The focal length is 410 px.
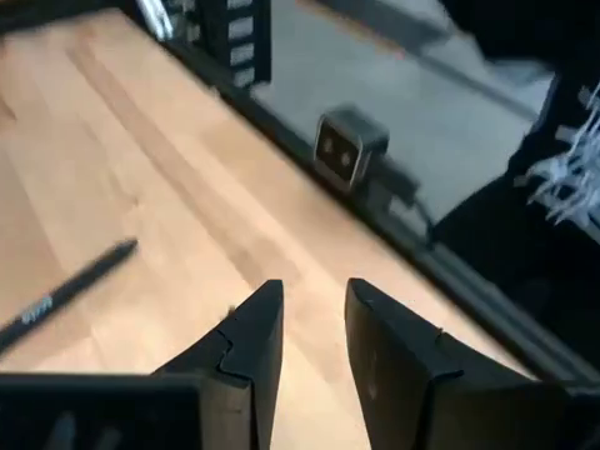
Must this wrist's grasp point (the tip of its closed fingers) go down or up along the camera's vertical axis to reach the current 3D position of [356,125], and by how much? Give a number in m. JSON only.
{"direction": "up", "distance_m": 0.089}

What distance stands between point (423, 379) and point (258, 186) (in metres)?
0.267

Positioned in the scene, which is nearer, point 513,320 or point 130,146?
point 513,320

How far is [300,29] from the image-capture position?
8.073 ft

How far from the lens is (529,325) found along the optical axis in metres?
0.244

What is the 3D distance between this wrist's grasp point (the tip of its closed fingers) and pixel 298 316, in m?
0.140

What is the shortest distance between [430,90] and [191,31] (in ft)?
5.516

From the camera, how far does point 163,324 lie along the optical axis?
23.6cm

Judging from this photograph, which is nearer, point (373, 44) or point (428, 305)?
point (428, 305)

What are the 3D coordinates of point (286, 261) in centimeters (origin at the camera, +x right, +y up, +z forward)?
(-0.9, -2.5, 27.2)

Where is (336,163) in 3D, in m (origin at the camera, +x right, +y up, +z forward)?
(0.026, 0.045, 0.299)

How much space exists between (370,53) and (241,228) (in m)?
2.252

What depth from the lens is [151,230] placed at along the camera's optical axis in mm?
283

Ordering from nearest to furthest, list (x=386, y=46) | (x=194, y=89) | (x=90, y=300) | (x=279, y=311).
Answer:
(x=279, y=311), (x=90, y=300), (x=194, y=89), (x=386, y=46)

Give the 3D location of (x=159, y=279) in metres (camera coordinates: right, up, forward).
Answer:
(-0.091, -0.035, 0.257)

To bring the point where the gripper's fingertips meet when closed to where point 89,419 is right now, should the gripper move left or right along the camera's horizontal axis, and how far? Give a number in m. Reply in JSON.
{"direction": "left", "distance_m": 0.023}

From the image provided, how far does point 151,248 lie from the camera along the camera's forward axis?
27.3 centimetres

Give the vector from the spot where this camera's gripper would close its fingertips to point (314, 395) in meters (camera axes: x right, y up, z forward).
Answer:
(0.003, -0.071, 0.105)

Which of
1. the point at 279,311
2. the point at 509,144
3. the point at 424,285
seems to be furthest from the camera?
the point at 509,144

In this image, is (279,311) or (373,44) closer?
(279,311)

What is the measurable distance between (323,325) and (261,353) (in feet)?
0.599

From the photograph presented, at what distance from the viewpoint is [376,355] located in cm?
8.1

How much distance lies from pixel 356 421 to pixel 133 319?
14.0 cm

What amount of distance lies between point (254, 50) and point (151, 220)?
1.630ft

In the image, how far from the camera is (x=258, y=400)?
2.43 inches

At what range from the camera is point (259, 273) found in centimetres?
26.4

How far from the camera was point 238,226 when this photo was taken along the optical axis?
290mm
